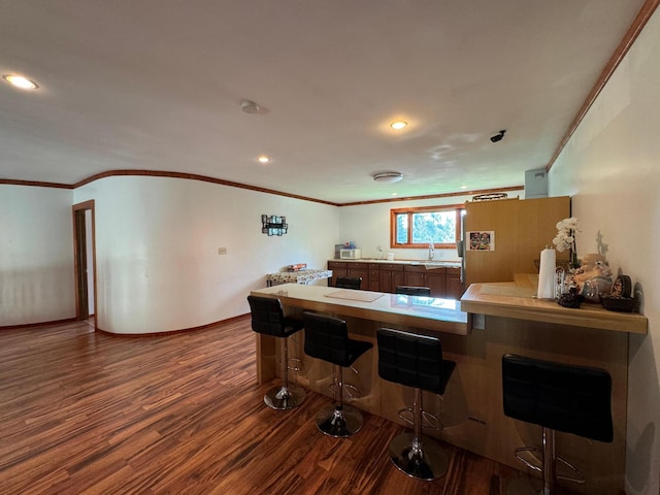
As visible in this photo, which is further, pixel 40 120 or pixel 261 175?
pixel 261 175

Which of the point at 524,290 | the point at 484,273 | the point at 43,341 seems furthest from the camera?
the point at 43,341

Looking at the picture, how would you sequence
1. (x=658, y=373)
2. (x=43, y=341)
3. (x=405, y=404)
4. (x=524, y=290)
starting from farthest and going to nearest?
1. (x=43, y=341)
2. (x=405, y=404)
3. (x=524, y=290)
4. (x=658, y=373)

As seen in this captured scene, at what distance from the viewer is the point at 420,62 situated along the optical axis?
1.58 meters

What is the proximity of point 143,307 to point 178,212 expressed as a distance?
1545mm

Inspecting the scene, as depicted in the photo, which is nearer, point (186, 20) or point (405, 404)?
point (186, 20)

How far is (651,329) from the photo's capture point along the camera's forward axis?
1.18 m

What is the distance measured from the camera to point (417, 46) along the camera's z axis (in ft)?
4.77

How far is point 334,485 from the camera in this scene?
165 centimetres

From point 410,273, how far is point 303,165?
3601 mm

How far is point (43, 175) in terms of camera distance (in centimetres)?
431

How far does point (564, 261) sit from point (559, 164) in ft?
4.44

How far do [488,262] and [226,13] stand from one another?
283 centimetres

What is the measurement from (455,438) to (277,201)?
193 inches

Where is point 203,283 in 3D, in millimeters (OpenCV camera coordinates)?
(-2099, 591, 4500)

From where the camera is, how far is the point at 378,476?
171cm

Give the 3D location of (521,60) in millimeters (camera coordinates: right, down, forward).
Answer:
(1106, -1082, 1565)

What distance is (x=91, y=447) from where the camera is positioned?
1.96 metres

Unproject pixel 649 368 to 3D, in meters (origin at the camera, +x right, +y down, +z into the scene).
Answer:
(1.43, 0.54, 1.21)

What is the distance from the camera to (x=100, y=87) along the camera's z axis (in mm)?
1815

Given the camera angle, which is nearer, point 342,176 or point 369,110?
point 369,110

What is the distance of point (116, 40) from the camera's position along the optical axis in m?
1.40

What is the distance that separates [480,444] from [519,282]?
1.20 metres
